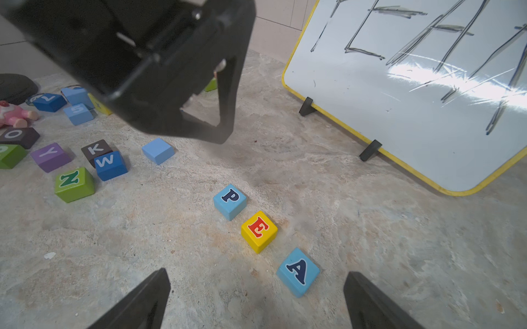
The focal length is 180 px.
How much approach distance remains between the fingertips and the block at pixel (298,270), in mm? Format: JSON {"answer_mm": 56}
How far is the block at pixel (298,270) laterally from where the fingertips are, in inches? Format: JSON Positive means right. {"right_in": 1.6}
